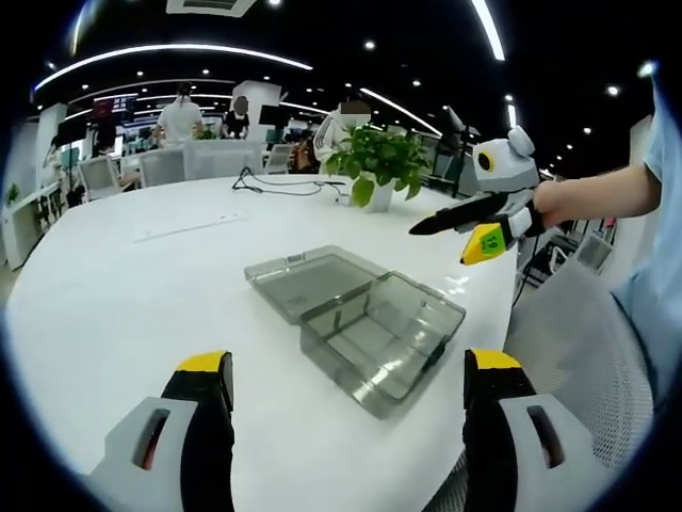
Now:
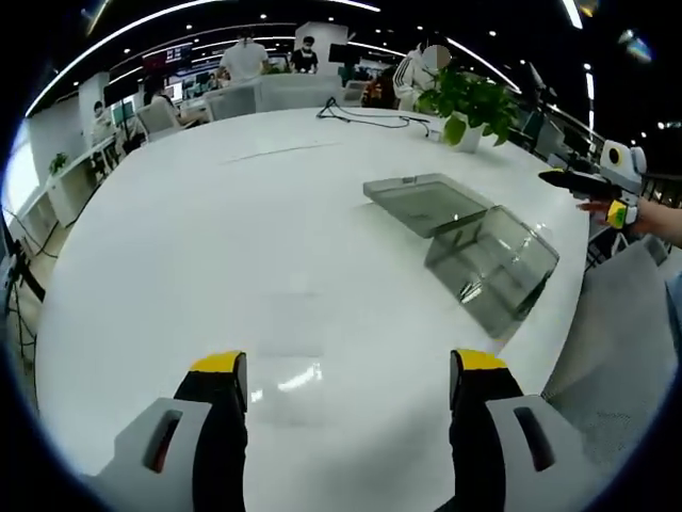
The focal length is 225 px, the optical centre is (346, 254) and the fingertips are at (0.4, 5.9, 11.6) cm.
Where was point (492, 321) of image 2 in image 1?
[381, 401]
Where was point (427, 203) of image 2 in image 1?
[313, 281]
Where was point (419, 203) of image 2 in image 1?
[303, 283]
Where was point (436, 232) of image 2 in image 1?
[304, 318]
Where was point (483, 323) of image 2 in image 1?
[368, 405]
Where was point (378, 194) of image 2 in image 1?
[259, 279]
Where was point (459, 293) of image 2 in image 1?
[339, 378]
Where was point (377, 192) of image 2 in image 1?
[259, 276]
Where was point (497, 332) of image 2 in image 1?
[386, 411]
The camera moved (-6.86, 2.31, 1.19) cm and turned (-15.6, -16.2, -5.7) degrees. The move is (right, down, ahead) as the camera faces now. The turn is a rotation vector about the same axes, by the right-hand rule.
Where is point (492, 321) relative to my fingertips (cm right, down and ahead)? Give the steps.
Match in image 1: (381, 401)
Lens distortion: too large to triangulate
Depth by eye ≈ 16.4 cm
Right of the camera ≈ 13.0 cm
Down from the camera ≈ 6.0 cm
Offset = (right, down, depth) - fingertips = (13.0, 6.0, 16.4) - (0.4, 5.9, 11.6) = (12.6, 0.1, 4.8) cm
If I closed now, would that point be between the fingertips? no
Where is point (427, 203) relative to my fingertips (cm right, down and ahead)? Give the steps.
Match in image 1: (313, 281)
Lens distortion: too large to triangulate
Depth by eye ≈ 27.1 cm
Right of the camera ≈ 10.4 cm
Down from the camera ≈ -6.6 cm
Offset = (right, down, depth) - fingertips = (10.4, -6.6, 27.1) - (0.4, 5.9, 11.6) = (10.0, -12.5, 15.5) cm
If I closed now, would that point be between the fingertips? no
